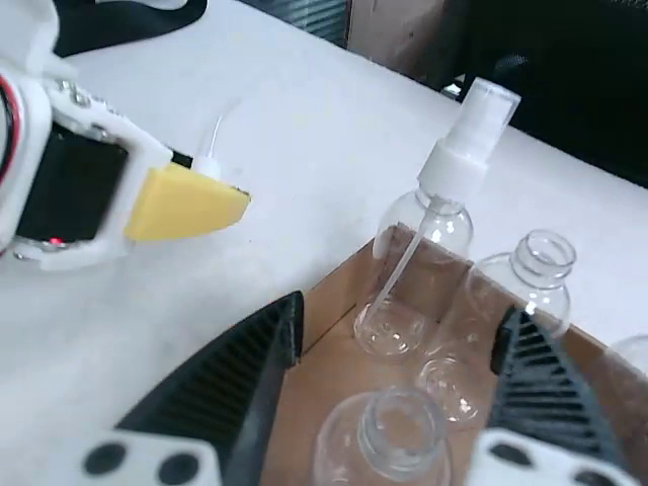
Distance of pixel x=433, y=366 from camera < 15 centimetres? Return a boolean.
false

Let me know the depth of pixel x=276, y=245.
Roughly 32.3 centimetres from the viewpoint.

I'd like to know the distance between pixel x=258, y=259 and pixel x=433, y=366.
Around 13.3 centimetres, point to point.

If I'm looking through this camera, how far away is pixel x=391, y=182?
Its depth is about 38.1 centimetres.

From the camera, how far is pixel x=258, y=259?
It's 31.3 centimetres away.

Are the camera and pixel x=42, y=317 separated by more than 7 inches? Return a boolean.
true

